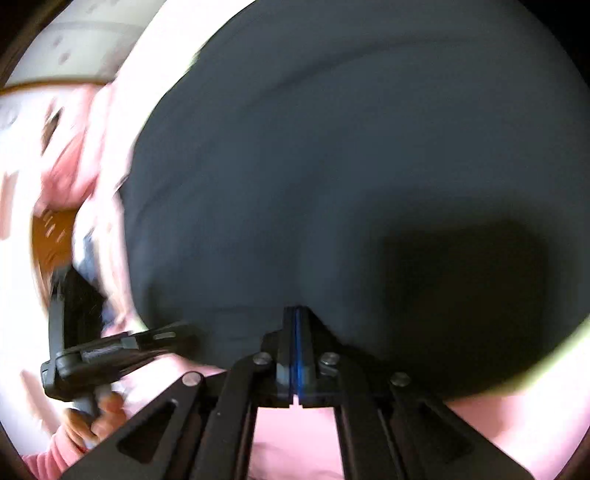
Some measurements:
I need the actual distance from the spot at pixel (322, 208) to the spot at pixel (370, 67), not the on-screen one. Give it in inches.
I'd say 3.4 inches.
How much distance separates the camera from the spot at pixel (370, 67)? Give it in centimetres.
About 8.6 centimetres from the camera.
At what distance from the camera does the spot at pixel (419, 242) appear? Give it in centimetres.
Its depth is about 8.7 centimetres.
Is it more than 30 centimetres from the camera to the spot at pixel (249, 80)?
No.
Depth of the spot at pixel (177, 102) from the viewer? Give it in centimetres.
The camera is 18.9 centimetres from the spot at pixel (177, 102).
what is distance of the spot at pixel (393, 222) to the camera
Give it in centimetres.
The spot at pixel (393, 222) sits about 9.2 centimetres away.
